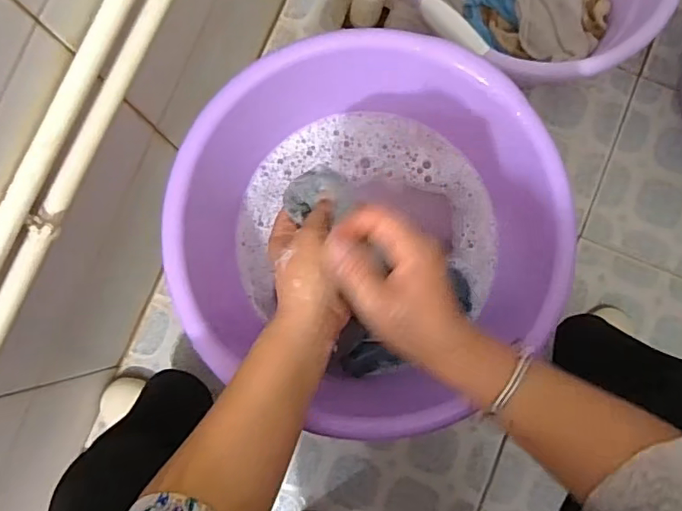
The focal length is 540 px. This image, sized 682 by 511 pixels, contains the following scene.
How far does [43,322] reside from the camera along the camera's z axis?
1.946 ft

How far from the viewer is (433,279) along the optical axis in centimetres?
35.7

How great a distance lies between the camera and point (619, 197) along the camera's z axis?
88.0cm

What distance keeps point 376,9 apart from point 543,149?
48.9cm

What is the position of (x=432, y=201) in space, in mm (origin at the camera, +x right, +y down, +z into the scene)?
(103, -60, 603)

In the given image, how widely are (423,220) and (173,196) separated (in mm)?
268

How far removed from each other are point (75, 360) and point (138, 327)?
0.488ft

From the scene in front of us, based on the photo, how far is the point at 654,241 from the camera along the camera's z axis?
0.85 metres

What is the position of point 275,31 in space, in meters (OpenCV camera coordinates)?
(-0.108, -0.370, 0.903)

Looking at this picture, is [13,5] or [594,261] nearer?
[13,5]

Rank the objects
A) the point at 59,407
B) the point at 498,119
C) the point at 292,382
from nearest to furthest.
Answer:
1. the point at 292,382
2. the point at 498,119
3. the point at 59,407

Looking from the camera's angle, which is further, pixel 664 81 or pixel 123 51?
pixel 664 81

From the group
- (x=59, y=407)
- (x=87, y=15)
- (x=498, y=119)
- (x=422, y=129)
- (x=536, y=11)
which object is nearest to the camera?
(x=87, y=15)

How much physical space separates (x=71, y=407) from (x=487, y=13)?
86.7 cm

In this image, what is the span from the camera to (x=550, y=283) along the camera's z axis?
487 millimetres

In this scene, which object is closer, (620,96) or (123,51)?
(123,51)

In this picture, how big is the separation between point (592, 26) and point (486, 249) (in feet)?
1.66

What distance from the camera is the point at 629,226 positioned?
2.816 ft

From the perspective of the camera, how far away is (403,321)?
13.95 inches

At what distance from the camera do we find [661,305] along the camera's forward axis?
843 millimetres

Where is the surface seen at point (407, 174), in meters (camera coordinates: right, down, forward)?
(0.074, -0.090, 0.603)

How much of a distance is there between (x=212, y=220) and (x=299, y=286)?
0.598 ft

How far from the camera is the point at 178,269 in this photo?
48.4cm
